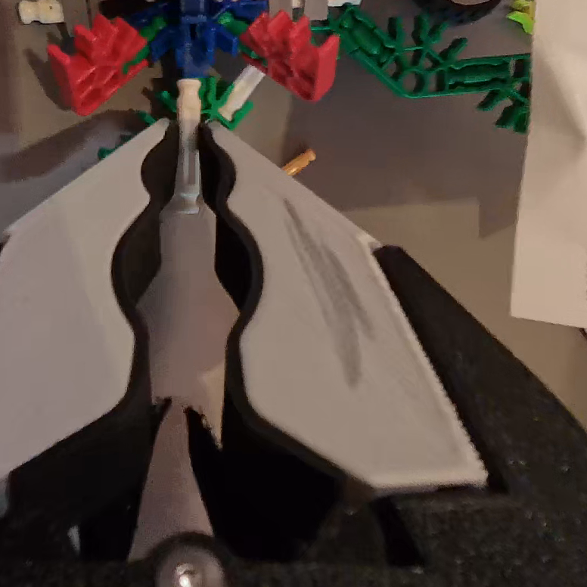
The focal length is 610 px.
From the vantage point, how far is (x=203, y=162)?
0.431 feet

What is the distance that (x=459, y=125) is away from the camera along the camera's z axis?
0.680 ft

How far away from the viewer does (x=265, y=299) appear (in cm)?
8.8

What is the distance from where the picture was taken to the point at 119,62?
12.8 cm

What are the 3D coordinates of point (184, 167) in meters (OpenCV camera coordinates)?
(-0.027, -0.032, 0.144)

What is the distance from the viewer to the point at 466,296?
21.5 centimetres

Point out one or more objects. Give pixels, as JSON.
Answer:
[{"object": "white rod", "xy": [187, 150]}]

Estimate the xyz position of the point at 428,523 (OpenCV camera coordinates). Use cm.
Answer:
(1.2, 2.1, 6.8)

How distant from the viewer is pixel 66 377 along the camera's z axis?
0.073 m

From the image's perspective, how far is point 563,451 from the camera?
7.6 centimetres

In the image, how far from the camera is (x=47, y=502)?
0.065 meters
